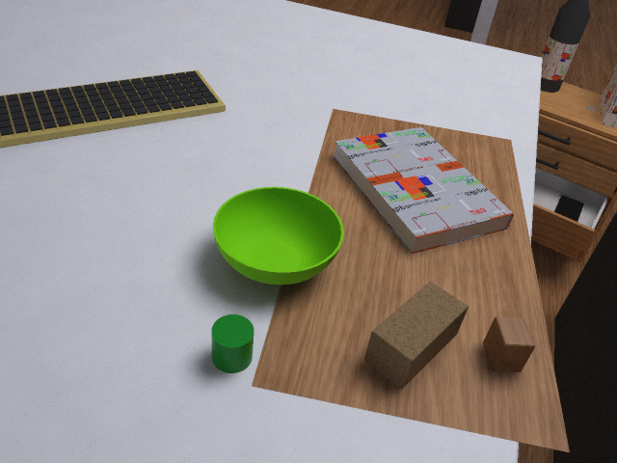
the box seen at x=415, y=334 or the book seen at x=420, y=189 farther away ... The book
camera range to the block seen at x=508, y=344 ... 22.4 in
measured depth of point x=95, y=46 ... 42.3 in
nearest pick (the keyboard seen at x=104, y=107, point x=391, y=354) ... Point x=391, y=354
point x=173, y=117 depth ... 35.5 in
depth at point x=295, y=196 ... 28.2 in
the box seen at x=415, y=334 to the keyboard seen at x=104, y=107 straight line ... 23.6 in
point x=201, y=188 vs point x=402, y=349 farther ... Point x=201, y=188
